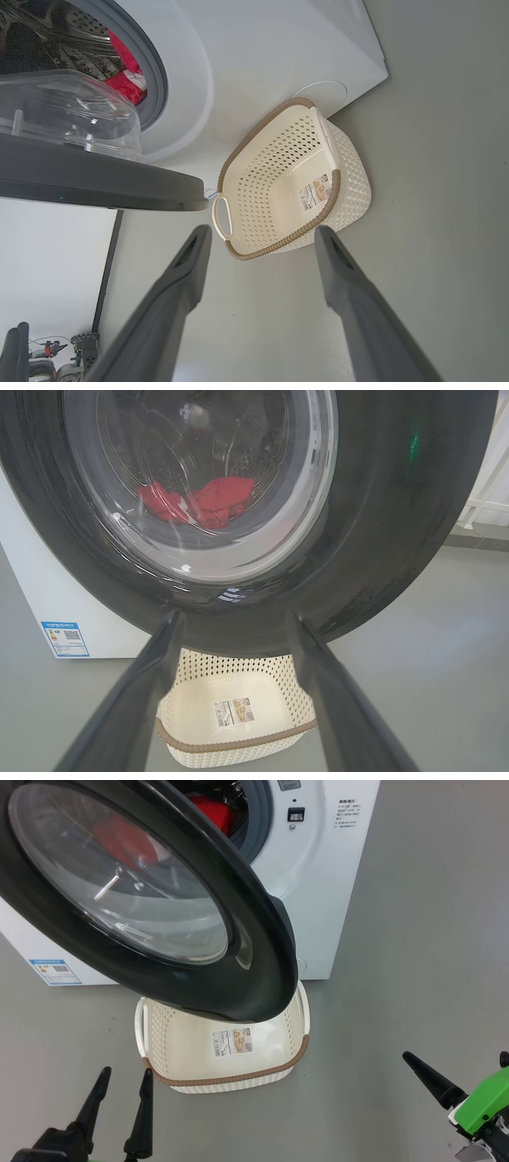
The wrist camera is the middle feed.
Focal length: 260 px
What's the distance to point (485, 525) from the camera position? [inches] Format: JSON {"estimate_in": 57}
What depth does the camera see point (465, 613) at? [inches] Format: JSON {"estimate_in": 36}
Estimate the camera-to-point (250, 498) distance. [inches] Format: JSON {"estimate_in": 17}
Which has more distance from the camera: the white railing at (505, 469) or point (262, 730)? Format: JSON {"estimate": "white railing at (505, 469)"}
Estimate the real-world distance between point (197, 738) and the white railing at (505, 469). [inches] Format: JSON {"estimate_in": 68}
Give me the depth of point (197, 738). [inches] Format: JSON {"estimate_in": 19}
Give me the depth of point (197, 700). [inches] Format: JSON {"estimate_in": 21}
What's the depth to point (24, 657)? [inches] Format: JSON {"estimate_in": 21}
